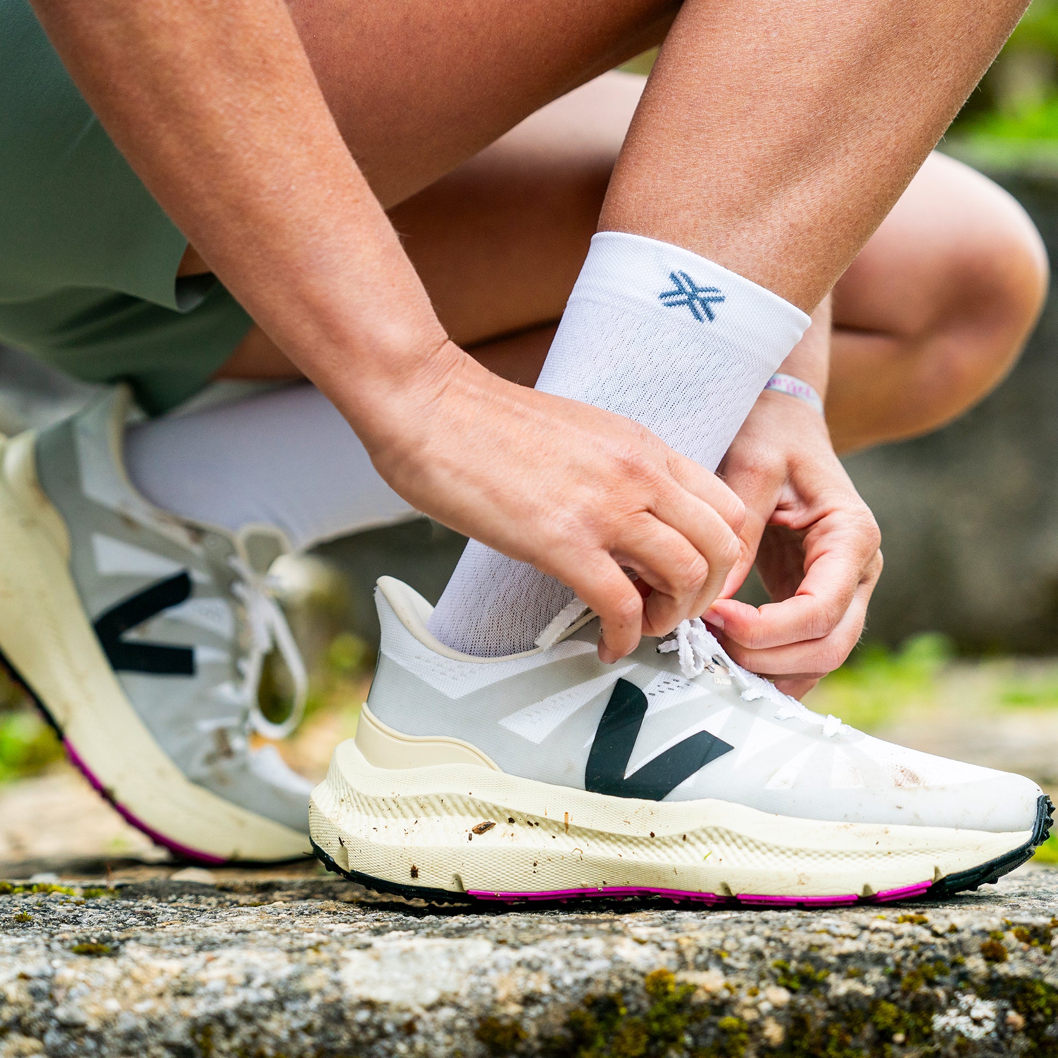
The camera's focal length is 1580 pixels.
Give your best guess for how wide the white crew sock at (642,374) is. (Unit: centimetres) A rough figure will do. Just the number.
=> 8
what's the real distance the second white sneaker at (643,784) to the white crew sock at (642,374)
(Unit: centimetres) A rough figure will do. Just the number.
=> 15
If you measured the mesh upper of shoe at (680,705) with a tape, what would you get along its longest side, in centimetres? A rough figure will do. Just the number.
=> 26
Hey, how wide's the second white sneaker at (643,784), in centimetres? A rough figure will do. Just the number.
=> 10
Looking at this picture, how long is the second white sneaker at (643,784), in centimetres? A rough figure will do. Just the number.
=> 27
Give me the depth of the cream midsole at (610,840). (Unit: centimetres) A rough figure will do. Just the number.
=> 59
how long the cream midsole at (610,840) is, in centimetres? A rough figure will do. Just the number.
=> 27
